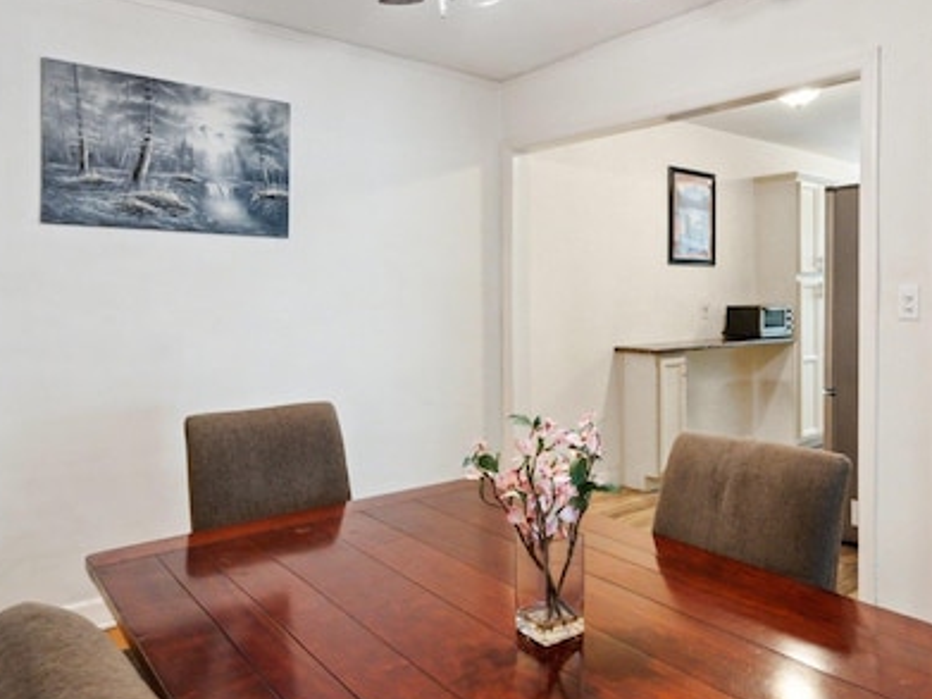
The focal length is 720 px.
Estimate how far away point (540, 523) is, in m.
1.177
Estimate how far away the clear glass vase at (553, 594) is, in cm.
119.1
